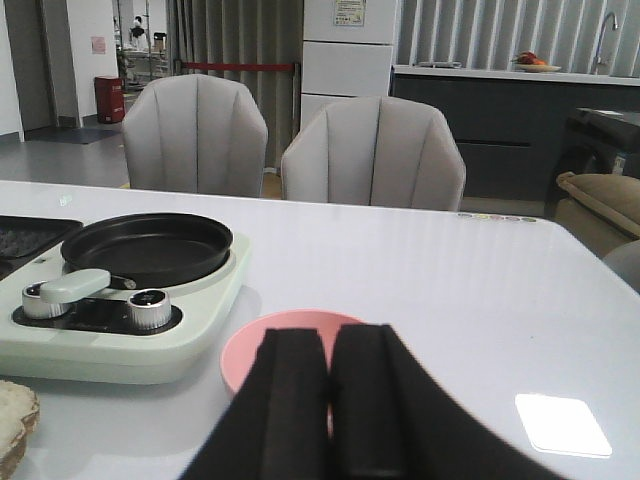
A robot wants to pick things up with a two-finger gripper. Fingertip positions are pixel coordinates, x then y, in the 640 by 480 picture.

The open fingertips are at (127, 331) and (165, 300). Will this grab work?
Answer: Yes

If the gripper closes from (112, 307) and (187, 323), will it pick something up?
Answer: Yes

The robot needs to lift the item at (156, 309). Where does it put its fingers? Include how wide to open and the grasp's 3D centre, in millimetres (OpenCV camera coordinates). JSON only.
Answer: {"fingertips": [[112, 319], [184, 310]], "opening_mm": 54, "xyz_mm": [-133, 68, 391]}

